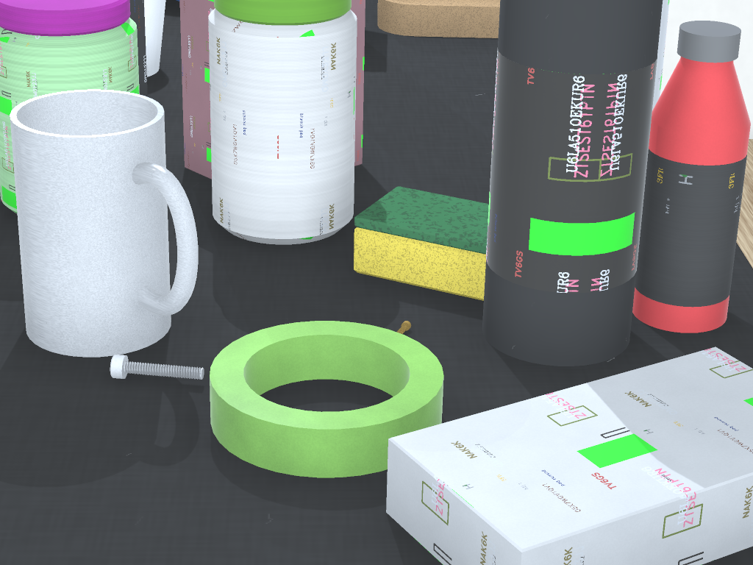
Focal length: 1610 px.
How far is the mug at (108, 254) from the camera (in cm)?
81.4
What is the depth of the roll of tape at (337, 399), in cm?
72.2
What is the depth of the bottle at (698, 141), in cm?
82.3
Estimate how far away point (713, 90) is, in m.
0.788
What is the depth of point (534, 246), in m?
0.774
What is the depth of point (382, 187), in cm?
101.5
